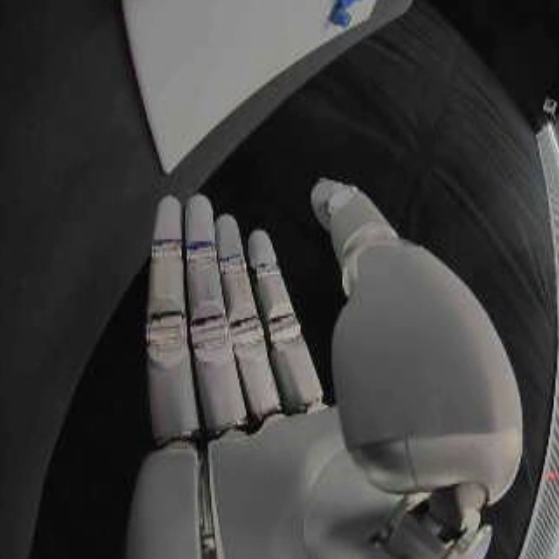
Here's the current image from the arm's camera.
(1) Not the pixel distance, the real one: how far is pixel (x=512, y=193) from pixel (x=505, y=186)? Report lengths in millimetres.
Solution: They're about 81 millimetres apart.
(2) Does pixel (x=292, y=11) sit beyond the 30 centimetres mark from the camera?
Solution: no
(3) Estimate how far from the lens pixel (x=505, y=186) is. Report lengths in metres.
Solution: 0.908 metres from the camera.
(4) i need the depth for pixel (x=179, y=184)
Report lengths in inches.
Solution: The camera is 7.8 inches from pixel (x=179, y=184).
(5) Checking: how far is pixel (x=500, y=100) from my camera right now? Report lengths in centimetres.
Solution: 120.0 centimetres from the camera.
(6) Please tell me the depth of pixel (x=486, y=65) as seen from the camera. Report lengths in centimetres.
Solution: It's roughly 132.9 centimetres from the lens.
